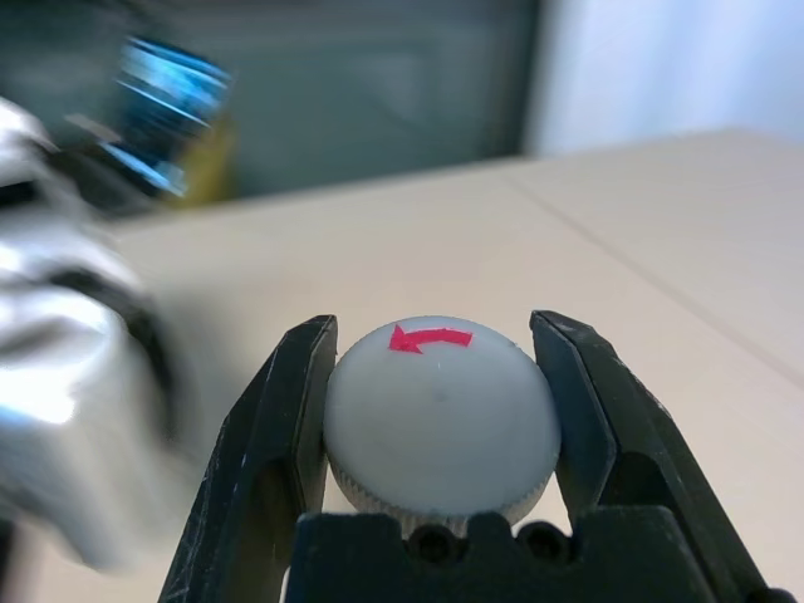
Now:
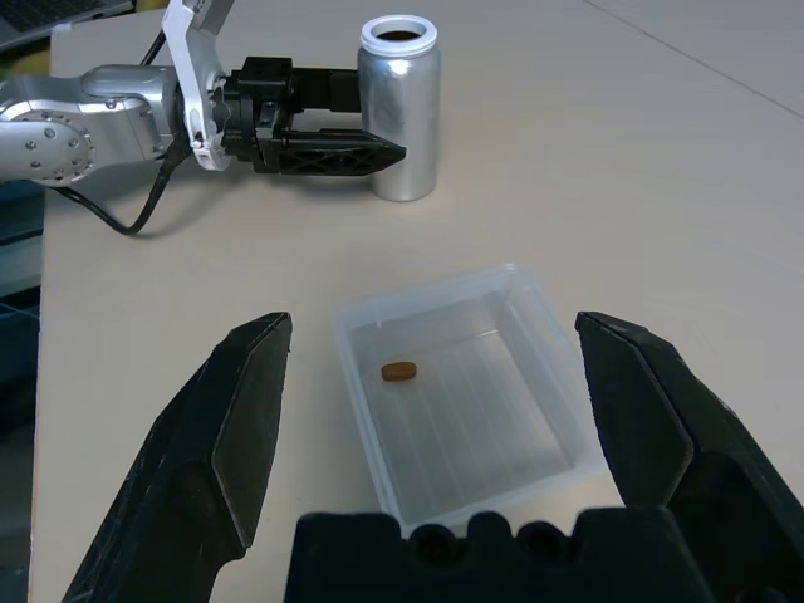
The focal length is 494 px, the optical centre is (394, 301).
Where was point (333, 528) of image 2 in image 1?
on the gripper
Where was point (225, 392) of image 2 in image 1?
on the gripper
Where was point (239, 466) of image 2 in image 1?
on the gripper
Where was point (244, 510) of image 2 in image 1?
on the gripper
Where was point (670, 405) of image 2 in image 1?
on the gripper
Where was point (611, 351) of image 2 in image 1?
on the gripper
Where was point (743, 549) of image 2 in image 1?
on the gripper
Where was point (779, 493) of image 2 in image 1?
on the gripper
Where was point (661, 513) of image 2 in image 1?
on the gripper
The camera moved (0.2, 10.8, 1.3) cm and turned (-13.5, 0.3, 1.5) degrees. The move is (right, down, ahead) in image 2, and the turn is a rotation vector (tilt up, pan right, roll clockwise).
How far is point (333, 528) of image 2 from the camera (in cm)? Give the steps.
Match in image 1: it moves with the camera, so can't triangulate
Depth by eye: about 6.1 cm
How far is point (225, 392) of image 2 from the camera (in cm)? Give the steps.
Match in image 1: it moves with the camera, so can't triangulate
Depth by eye: about 8.6 cm
